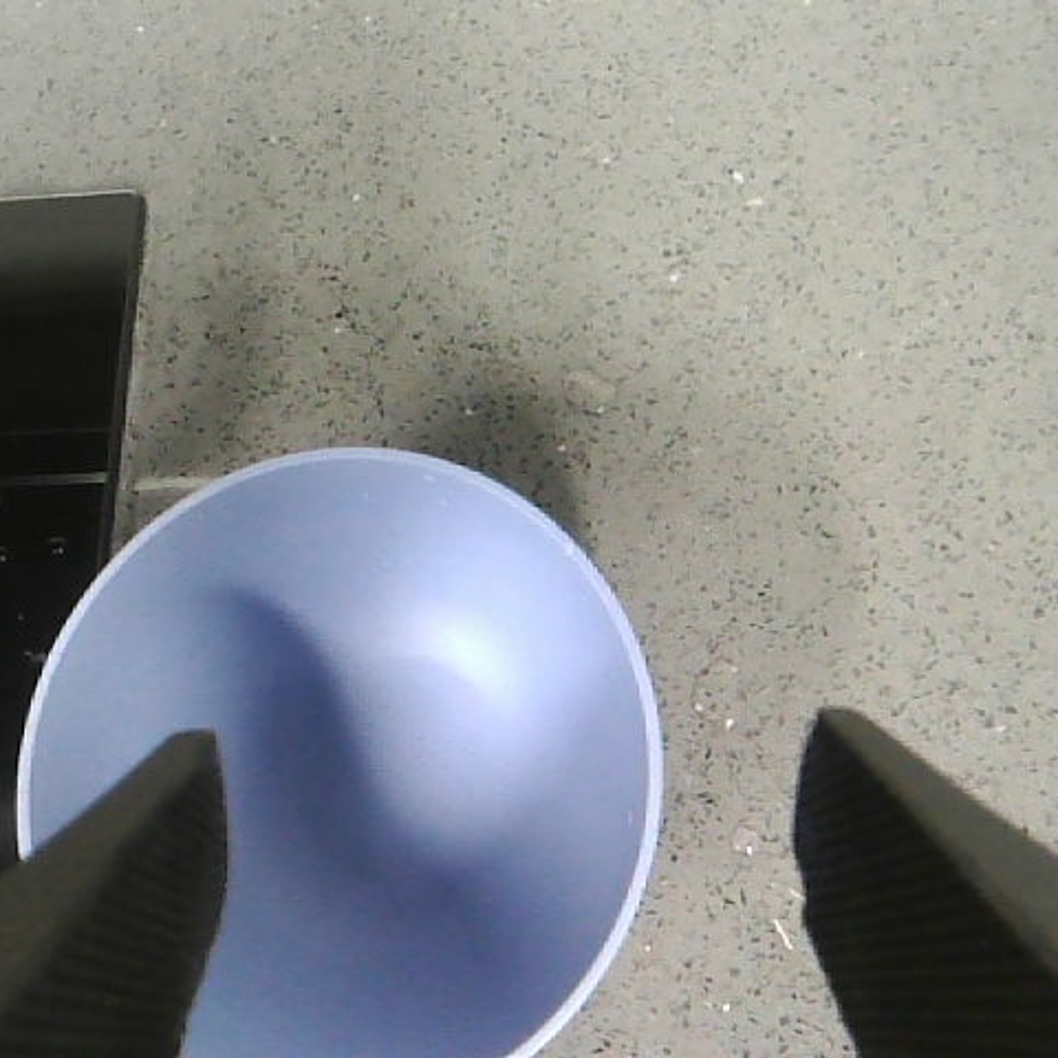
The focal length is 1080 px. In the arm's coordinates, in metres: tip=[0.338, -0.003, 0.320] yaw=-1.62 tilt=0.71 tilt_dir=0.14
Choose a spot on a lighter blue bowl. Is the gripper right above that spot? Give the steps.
Lighter blue bowl: pixel (413, 666)
Going straight down, the gripper lands at: (616, 841)
Error right in the picture ≈ -0.061 m
Error up in the picture ≈ 0.053 m
Picture right, in the arm's axes = (cos(yaw), sin(yaw)) = (cos(-1.62), sin(-1.62)) = (-0.049, -0.999)
Picture up, in the arm's axes = (-sin(yaw), cos(yaw)) = (0.999, -0.049)
Move = error right × picture right + error up × picture up = -0.061 × (-0.049, -0.999) + 0.053 × (0.999, -0.049) = (0.056, 0.058) m
Target = tip + move = (0.338, -0.003) + (0.056, 0.058) = (0.394, 0.055) m
Distance to move = √(0.056² + 0.058²) = 0.081 m
Lined up (within 0.02 m)? 0.081 ≥ 0.02, so no
